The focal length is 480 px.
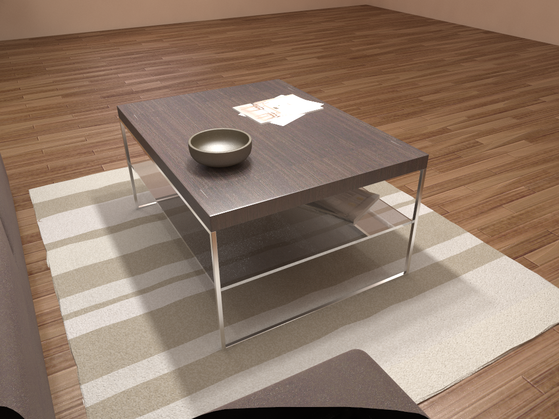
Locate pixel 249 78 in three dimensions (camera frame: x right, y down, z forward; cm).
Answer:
(-28, -123, 454)

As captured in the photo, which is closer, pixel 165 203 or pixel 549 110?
pixel 165 203

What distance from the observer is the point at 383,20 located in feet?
23.2

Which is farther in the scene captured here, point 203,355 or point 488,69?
point 488,69

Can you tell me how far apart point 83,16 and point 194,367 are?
6.02 metres

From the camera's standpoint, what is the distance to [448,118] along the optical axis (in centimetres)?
363

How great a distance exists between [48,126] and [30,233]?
1478 mm

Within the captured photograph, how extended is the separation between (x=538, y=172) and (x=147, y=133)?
2.26m

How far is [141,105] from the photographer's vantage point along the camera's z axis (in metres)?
2.23

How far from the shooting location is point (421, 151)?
177cm

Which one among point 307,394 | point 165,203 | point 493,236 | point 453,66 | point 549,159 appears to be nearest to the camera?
point 307,394

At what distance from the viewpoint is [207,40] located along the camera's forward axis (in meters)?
5.95

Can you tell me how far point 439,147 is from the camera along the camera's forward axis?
3.19m

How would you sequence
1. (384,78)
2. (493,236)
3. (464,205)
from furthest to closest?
(384,78)
(464,205)
(493,236)

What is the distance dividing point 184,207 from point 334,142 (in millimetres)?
671

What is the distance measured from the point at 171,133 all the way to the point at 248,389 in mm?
1016

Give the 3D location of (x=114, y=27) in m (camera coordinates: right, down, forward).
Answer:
(-2.23, -2.47, 6.54)

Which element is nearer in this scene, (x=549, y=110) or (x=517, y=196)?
(x=517, y=196)

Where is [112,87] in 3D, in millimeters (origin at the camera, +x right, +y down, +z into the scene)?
(-1486, -1087, 4314)

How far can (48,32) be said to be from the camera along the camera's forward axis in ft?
20.3

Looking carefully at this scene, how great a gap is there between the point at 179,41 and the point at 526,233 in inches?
191

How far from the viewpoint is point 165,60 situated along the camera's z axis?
5.11m

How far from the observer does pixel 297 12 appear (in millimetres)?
7653
